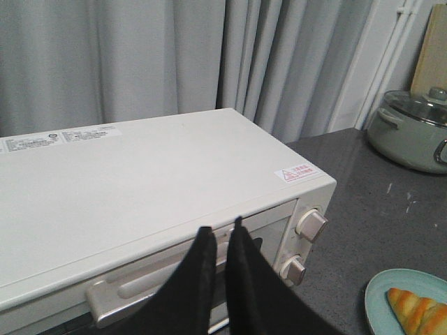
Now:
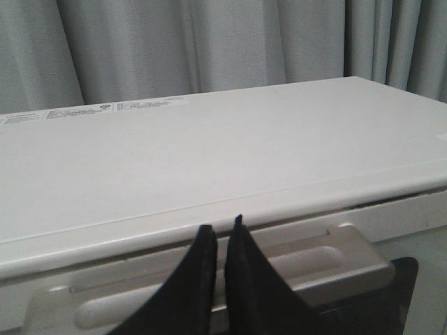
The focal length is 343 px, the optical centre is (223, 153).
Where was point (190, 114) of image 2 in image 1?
[128, 147]
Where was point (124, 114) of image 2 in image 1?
[76, 147]
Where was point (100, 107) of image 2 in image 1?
[49, 136]
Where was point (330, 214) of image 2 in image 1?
[227, 226]
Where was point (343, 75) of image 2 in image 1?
[220, 85]
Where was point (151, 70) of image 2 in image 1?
[65, 82]
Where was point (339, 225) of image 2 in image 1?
[231, 230]
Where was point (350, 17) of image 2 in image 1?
[227, 43]
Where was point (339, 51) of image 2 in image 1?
[219, 68]
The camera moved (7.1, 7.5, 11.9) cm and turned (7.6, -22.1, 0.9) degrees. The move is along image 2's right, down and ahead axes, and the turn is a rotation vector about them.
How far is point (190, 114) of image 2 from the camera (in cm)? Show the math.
Match in image 1: (128, 147)
Lens distortion: small
Without the rotation = (128, 147) rotated by (-7.6, 22.1, -0.9) degrees = (263, 193)
Parallax in y = 193 - 114 = 79 px
Pixels from centre = 193 - 153 = 40 px
Depth = (focal length * move down - pixels from centre * move ahead) / parallax = (343 * 7.5 - 40 * 11.9) / 79 = (2572.5 - 476) / 79 = 2096.5 / 79 = 26.5 cm
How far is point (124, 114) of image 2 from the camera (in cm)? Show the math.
Match in image 1: (76, 147)
Lens distortion: small
Without the rotation = (76, 147) rotated by (-7.6, 22.1, -0.9) degrees = (216, 193)
Parallax in x = 216 - 124 = 92 px
Pixels from centre = 216 - 223 = -7 px
Depth = (focal length * move right - pixels from centre * move ahead) / parallax = (343 * 7.1 - (-7) * 11.9) / 92 = (2435.3 - (-83.3)) / 92 = 2518.6 / 92 = 27.4 cm
